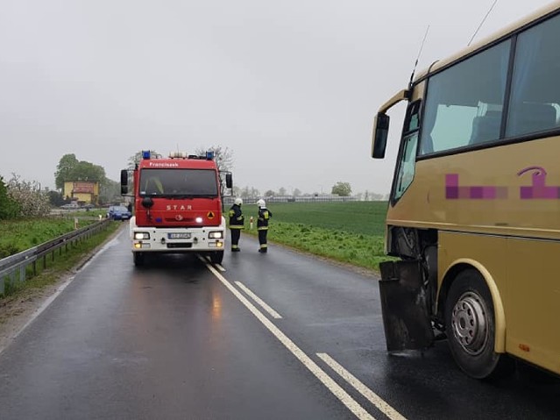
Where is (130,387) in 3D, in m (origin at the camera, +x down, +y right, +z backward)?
(1.59, -1.34, -4.65)

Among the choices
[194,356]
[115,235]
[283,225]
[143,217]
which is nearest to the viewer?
[194,356]

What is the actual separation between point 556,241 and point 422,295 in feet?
7.02

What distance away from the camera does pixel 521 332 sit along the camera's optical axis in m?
3.96

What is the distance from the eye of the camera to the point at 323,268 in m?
13.6

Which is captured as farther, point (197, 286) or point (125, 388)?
point (197, 286)

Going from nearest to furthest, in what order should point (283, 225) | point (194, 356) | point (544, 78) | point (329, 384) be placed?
point (544, 78) < point (329, 384) < point (194, 356) < point (283, 225)

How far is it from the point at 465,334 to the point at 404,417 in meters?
1.25

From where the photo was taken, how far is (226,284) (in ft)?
35.4

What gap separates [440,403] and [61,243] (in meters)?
13.9

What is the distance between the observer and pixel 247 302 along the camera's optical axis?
8.77 m

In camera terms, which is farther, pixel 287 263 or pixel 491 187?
pixel 287 263

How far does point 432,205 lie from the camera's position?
5242 millimetres

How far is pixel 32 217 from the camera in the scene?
40215mm

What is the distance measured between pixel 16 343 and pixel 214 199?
7.86 meters

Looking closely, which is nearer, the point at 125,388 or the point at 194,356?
the point at 125,388

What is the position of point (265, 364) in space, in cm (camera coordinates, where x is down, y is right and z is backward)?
(158, -15, -530)

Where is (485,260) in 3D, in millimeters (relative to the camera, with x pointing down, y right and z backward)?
(430, 1743, -4361)

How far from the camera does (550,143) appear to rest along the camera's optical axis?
365cm

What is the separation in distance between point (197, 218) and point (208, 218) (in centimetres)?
28

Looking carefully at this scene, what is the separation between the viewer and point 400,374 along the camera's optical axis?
16.1ft

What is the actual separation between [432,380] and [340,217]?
1711 inches

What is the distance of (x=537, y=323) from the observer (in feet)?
12.4
